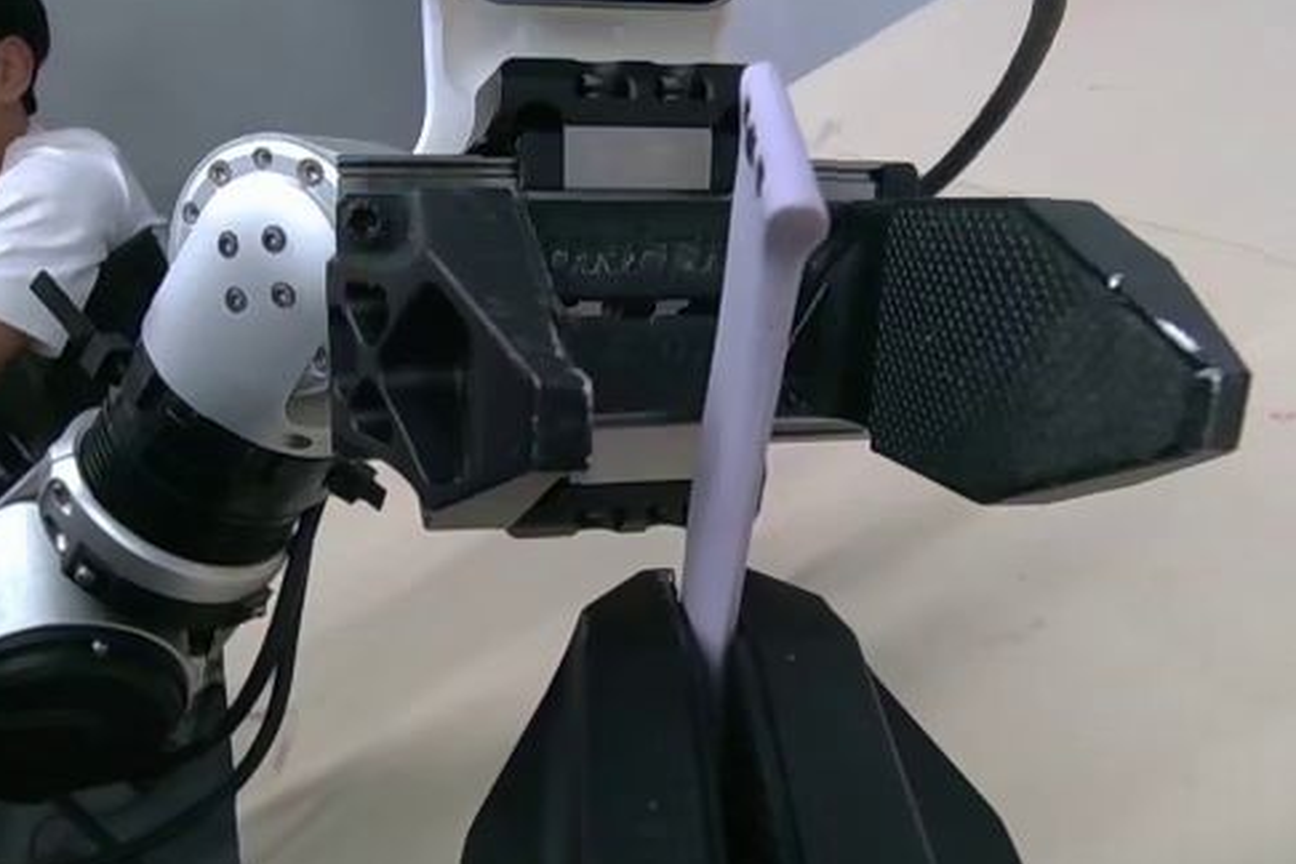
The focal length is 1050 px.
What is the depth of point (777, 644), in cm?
7.5
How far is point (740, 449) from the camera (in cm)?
7.2
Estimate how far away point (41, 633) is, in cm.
27.0
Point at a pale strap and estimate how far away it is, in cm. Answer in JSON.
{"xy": [745, 364], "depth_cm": 7.0}
